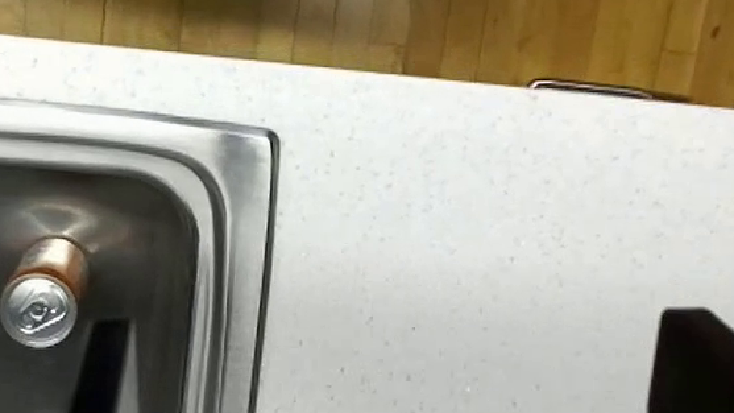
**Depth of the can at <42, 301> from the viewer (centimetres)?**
That's 66.5 centimetres.

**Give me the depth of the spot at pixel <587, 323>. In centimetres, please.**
Roughly 72.7 centimetres from the viewpoint.

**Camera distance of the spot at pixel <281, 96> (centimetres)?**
It's 64.7 centimetres away.

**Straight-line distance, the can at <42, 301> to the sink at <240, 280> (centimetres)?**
roughly 14.7 centimetres

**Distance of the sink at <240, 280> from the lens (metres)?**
About 0.651 metres.

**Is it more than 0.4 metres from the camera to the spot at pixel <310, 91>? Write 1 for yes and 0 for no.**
1

